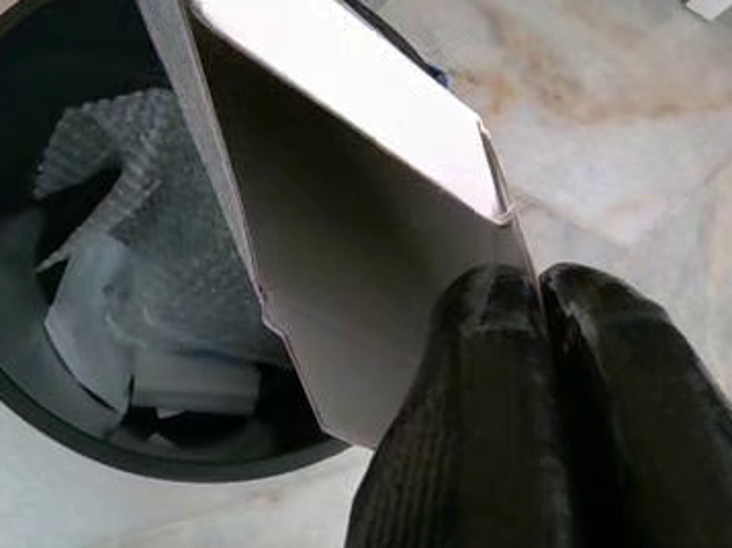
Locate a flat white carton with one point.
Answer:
(307,115)

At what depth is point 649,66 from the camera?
840 mm

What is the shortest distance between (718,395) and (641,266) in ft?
2.571

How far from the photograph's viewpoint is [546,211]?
31.28 inches

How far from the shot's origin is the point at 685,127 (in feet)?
2.756

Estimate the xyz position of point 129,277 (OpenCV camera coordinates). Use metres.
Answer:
(-0.163, 0.002, 0.586)

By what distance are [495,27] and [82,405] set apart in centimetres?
54.5

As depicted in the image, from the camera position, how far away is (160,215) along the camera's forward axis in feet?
1.957

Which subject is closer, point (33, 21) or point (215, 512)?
point (33, 21)

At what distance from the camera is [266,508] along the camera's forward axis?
26.93 inches

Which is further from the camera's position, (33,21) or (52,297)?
(52,297)

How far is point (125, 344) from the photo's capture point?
57.4 cm

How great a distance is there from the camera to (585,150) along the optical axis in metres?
0.812

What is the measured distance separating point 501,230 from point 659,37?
810 mm

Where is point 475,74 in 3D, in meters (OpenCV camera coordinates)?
(0.106, -0.192, 0.795)

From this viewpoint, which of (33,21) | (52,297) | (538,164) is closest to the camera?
(33,21)

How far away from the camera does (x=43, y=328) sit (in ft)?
1.747

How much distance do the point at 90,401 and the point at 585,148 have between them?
0.533m
